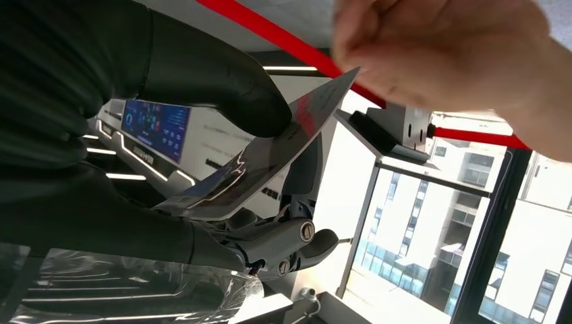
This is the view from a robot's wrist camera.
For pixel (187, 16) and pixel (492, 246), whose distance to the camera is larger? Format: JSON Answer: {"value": "pixel (187, 16)"}
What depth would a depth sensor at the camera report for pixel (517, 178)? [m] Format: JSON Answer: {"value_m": 2.80}
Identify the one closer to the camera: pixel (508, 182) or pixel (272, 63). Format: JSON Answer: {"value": "pixel (508, 182)"}
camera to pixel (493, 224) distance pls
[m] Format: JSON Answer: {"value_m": 2.84}
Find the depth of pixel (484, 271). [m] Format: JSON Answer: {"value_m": 2.85}
